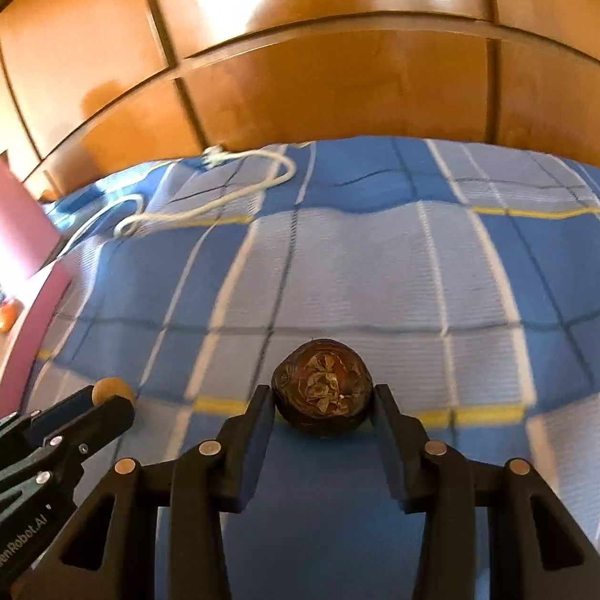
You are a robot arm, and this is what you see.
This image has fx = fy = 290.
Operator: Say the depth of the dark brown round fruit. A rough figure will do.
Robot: 104 mm.
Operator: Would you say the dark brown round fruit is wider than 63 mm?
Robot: No.
